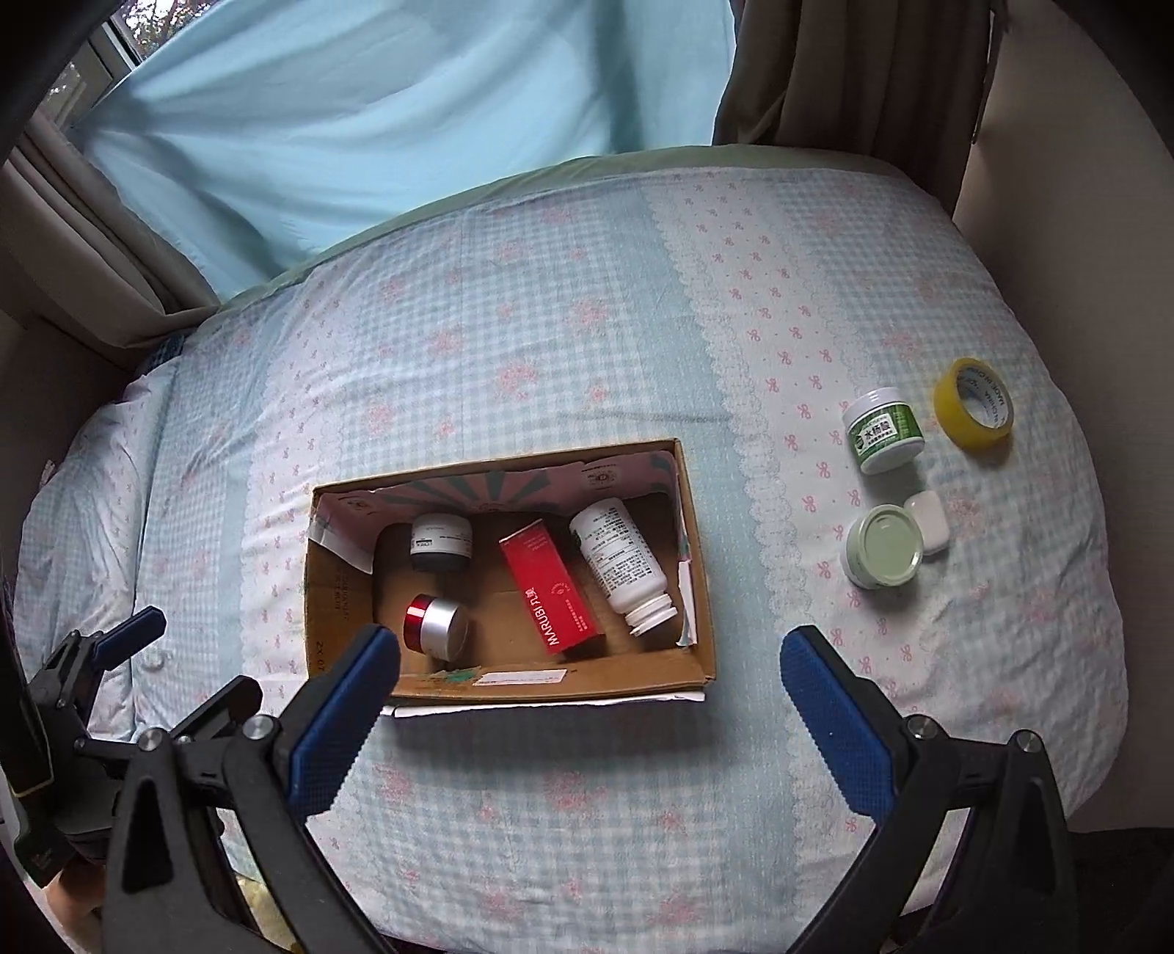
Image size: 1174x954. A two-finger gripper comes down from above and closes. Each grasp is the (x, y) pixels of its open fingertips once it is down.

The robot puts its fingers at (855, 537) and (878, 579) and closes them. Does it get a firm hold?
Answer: No

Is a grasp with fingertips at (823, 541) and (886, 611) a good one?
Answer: No

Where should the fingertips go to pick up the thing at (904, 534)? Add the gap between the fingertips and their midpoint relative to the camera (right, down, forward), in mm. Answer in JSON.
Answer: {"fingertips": [[861, 503], [896, 597]], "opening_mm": 90, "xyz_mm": [254, 41, 332]}

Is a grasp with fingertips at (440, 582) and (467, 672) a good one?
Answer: No

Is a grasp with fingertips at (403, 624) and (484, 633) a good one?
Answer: Yes

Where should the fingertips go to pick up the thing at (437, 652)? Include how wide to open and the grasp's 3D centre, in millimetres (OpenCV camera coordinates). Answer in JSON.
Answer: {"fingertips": [[419, 586], [481, 631]], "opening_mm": 74, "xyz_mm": [-121, 92, 372]}

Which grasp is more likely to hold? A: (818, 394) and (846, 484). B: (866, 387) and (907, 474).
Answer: B

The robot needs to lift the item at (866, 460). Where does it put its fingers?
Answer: [[864, 392], [903, 470]]

